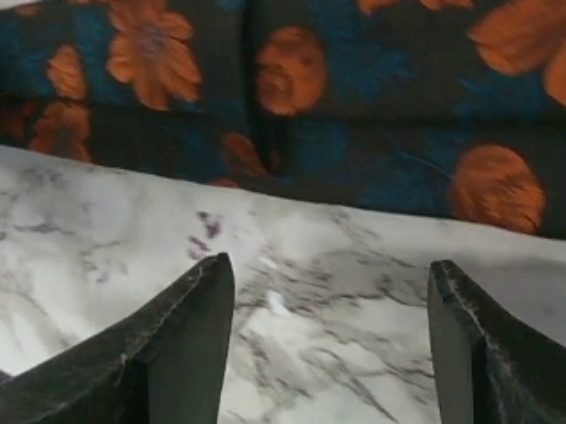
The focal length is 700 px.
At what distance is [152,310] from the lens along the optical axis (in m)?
0.117

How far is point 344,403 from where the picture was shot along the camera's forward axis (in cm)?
19.9

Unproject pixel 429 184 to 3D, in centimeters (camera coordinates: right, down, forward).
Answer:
(3.4, -0.6, 15.8)

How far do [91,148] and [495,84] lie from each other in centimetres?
15.4

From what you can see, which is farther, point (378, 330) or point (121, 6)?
point (121, 6)

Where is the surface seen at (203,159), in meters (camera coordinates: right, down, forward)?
(-0.023, -0.015, 0.208)

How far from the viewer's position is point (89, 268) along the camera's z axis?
277 millimetres

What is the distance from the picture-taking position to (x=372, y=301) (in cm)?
18.4

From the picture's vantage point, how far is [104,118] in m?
0.235

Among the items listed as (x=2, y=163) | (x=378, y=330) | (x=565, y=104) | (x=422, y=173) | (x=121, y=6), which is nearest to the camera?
(x=565, y=104)

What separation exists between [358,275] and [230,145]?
50 millimetres

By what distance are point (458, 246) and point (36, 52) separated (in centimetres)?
16.2

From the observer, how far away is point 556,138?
134 millimetres

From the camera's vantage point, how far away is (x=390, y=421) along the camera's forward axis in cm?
18.8

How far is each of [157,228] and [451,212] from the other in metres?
0.117

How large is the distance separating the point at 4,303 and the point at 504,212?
26.0cm

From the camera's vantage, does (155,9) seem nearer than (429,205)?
No

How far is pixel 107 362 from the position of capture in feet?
0.310

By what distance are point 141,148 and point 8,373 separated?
0.581ft

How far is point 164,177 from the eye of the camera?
0.766ft

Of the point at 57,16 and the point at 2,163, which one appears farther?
the point at 2,163

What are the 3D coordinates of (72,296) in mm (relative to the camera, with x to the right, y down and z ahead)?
(-84, 34, 291)

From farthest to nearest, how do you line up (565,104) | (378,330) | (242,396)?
(242,396) → (378,330) → (565,104)
